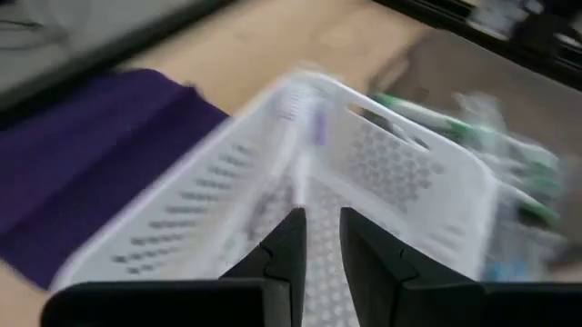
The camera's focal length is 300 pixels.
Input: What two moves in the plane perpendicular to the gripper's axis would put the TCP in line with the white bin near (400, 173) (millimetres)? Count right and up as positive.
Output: (68, -23)
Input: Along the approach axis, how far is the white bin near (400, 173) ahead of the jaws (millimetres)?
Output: 104
